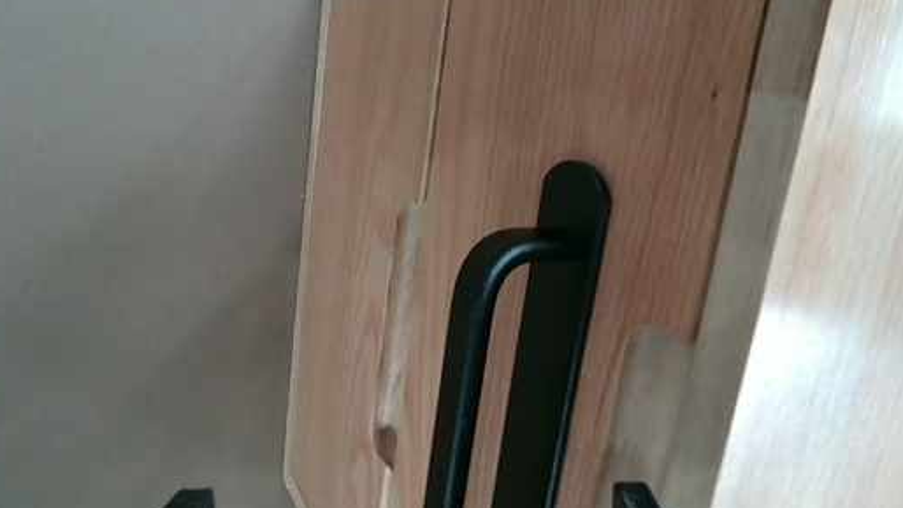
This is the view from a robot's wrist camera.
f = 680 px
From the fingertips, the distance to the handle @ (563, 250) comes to 68mm.
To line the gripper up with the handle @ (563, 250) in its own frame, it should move 40mm right and 47mm up.
